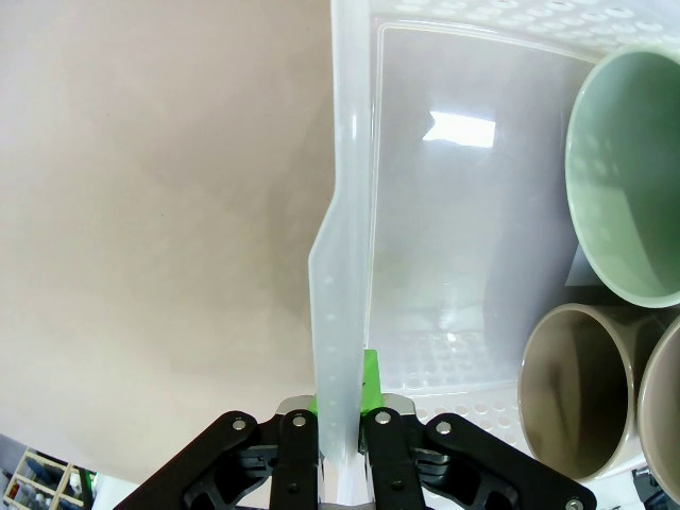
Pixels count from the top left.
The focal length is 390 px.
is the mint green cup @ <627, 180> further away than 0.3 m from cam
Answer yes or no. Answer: No
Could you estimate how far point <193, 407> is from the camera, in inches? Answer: 9.0 in
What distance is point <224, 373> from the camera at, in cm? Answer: 21.0 cm
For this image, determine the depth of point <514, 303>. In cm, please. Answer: 18.9 cm
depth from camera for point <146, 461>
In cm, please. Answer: 28.0 cm
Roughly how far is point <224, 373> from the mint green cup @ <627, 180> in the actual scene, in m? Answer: 0.235 m
